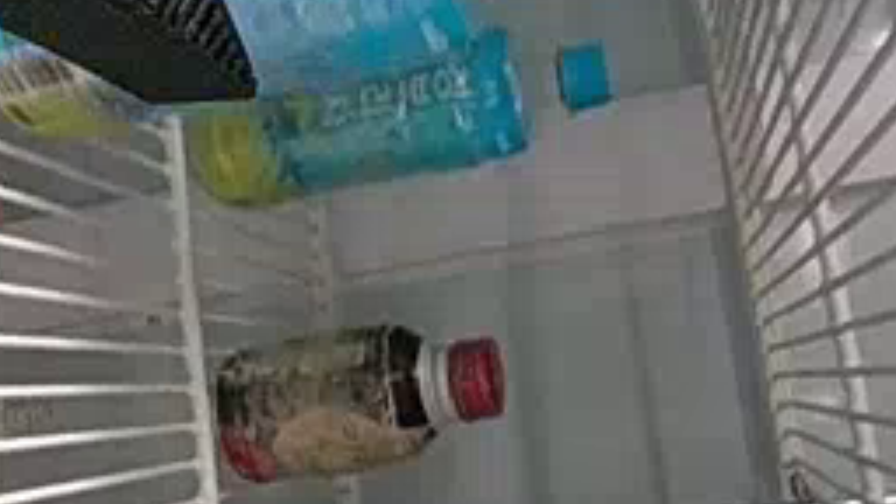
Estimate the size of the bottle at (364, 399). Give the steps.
Physical size ≈ 13.0 cm
Opposite edges: (217, 418), (502, 382)
Size in the image = sqrt((502 - 217)^2 + (418 - 382)^2) = 287 px
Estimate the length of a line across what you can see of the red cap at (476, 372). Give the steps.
Physical size ≈ 3.5 cm
Opposite edges: (476, 341), (476, 418)
Size in the image = 418 - 341 = 77 px
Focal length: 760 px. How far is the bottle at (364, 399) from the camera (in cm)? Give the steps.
Distance = focal length * physical size / size in the image = 760 * 13.0 / 287 = 34.4 cm
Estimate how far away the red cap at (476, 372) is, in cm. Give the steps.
Distance = focal length * physical size / size in the image = 760 * 3.5 / 77 = 34.5 cm
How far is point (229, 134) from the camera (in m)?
0.360
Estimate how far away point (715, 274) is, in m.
0.498
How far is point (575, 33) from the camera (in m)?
0.520
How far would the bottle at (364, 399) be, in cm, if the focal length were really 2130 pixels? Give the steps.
Distance = focal length * physical size / size in the image = 2130 * 13.0 / 287 = 96.5 cm
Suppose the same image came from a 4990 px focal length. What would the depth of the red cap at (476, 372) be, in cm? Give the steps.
Distance = focal length * physical size / size in the image = 4990 * 3.5 / 77 = 226.8 cm
